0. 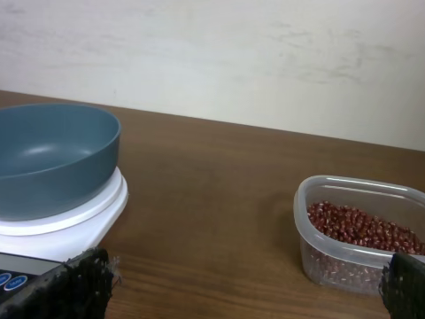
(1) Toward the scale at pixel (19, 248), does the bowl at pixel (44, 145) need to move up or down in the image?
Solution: down
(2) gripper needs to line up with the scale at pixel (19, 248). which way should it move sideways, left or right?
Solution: left
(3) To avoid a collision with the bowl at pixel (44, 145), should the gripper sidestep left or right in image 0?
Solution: right
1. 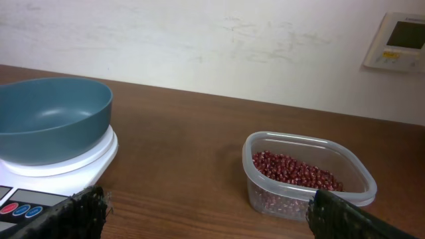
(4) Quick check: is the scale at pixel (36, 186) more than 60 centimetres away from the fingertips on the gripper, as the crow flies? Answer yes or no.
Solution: No.
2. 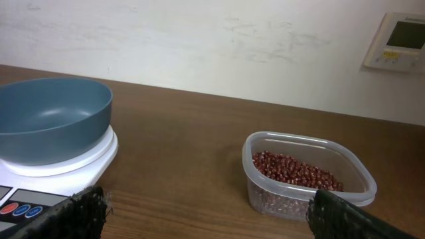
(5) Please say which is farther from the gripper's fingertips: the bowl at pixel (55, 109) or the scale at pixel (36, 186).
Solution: bowl
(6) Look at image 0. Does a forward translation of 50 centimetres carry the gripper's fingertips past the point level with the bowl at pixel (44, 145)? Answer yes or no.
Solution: Yes.
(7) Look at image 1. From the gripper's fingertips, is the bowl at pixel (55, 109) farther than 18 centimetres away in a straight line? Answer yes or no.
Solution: Yes.
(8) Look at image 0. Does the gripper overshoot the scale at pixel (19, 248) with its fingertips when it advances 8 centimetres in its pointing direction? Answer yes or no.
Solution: No.
